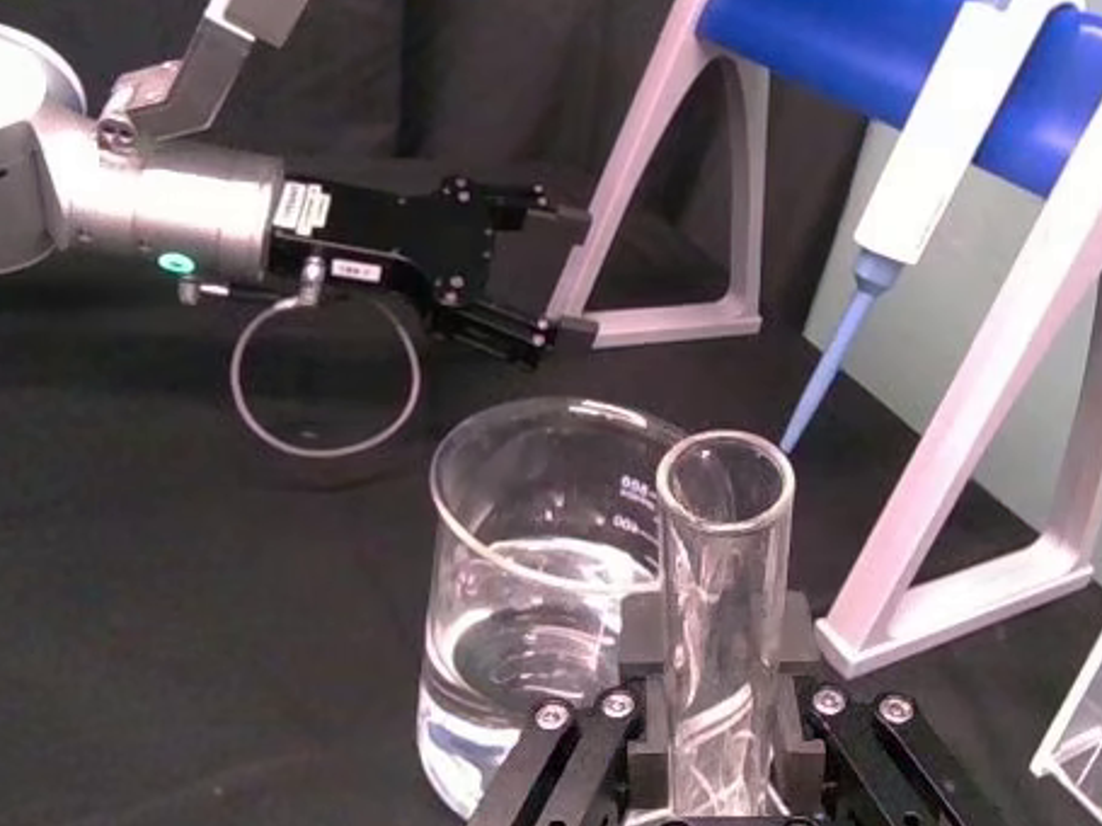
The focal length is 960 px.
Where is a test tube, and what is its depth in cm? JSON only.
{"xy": [727, 483], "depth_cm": 13.2}
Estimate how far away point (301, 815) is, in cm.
30.7
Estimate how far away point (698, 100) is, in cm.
98.2
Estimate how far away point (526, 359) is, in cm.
43.2
